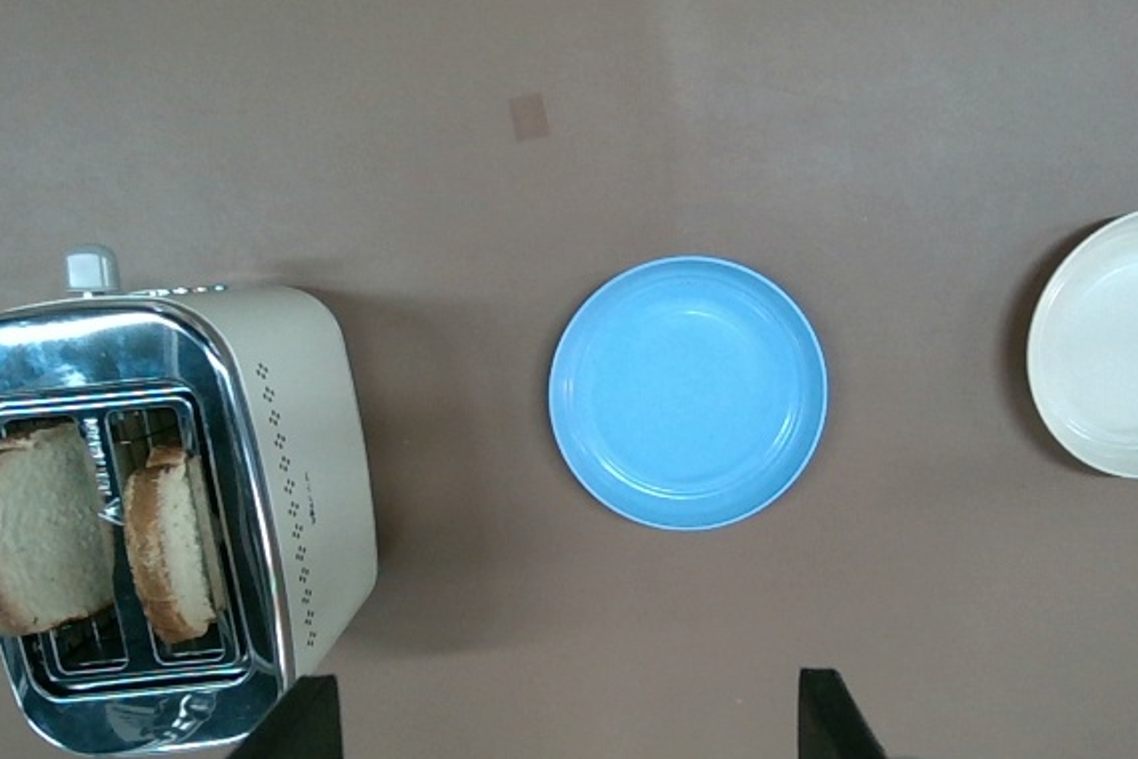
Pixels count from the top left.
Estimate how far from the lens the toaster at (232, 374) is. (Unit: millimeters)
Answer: 393 mm
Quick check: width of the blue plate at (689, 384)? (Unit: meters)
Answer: 0.200 m
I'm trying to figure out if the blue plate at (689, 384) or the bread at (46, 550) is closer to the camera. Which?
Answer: the bread
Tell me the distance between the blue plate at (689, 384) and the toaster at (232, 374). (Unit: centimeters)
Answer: 30.5 cm
